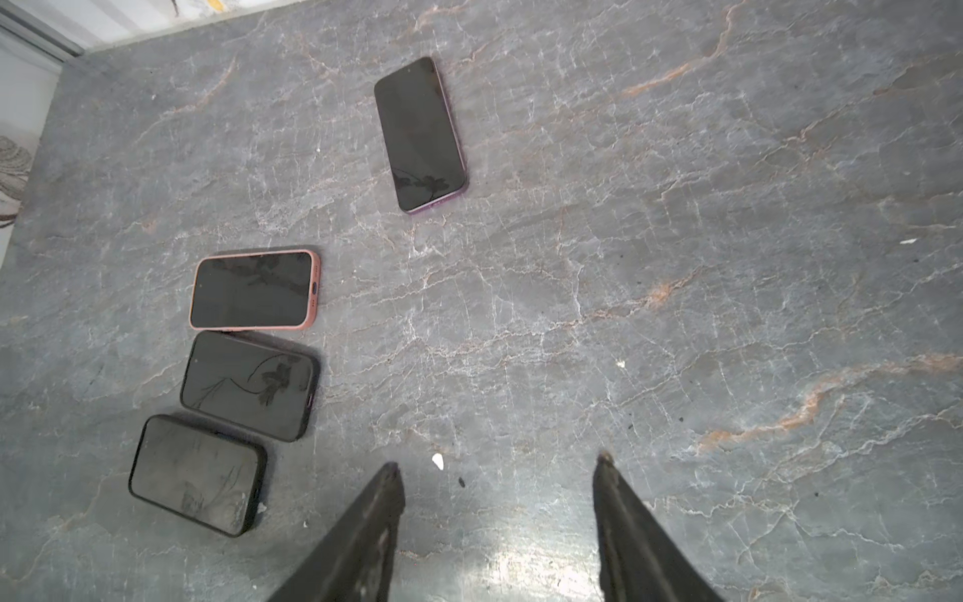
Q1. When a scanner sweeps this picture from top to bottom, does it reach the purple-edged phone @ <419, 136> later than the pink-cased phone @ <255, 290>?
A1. no

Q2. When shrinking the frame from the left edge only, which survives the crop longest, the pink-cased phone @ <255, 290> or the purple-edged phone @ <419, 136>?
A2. the purple-edged phone

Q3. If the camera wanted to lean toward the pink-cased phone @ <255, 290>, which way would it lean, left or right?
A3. left

